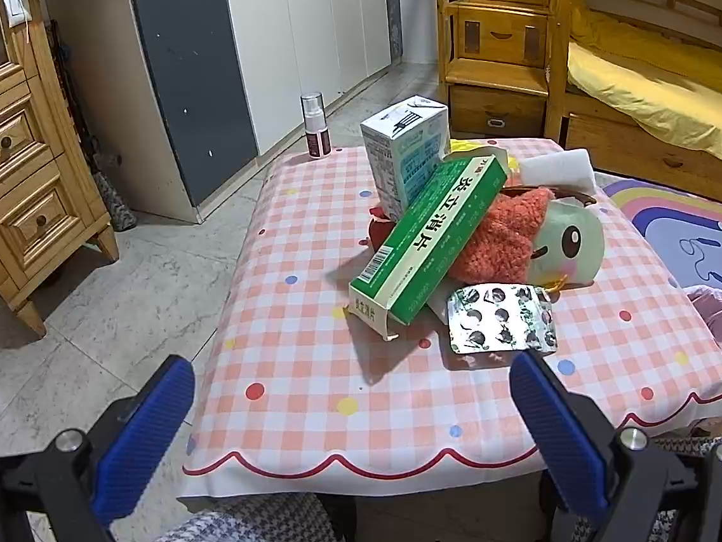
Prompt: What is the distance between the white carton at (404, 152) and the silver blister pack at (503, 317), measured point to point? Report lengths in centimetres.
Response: 14.9 centimetres.

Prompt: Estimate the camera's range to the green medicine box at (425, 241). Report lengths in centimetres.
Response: 26.9 centimetres.

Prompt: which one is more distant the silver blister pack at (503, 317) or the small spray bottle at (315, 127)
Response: The small spray bottle.

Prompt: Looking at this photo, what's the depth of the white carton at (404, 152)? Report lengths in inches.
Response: 11.8 inches.

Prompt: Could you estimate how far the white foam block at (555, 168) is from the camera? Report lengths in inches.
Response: 12.3 inches.

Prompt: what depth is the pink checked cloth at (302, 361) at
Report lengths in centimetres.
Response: 29.6 centimetres.

